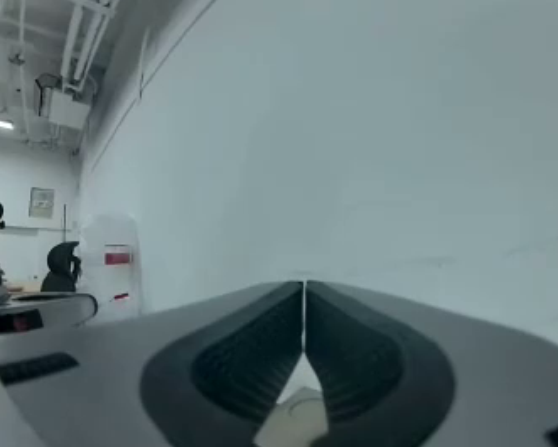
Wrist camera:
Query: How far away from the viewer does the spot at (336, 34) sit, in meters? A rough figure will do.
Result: 0.42 m
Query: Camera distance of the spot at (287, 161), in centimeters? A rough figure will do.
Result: 53 cm
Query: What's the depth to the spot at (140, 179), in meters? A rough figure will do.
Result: 1.22 m
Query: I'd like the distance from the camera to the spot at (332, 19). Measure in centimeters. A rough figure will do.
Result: 42 cm
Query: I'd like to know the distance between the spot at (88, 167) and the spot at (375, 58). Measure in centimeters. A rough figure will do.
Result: 380 cm
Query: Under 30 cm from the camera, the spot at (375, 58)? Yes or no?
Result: no
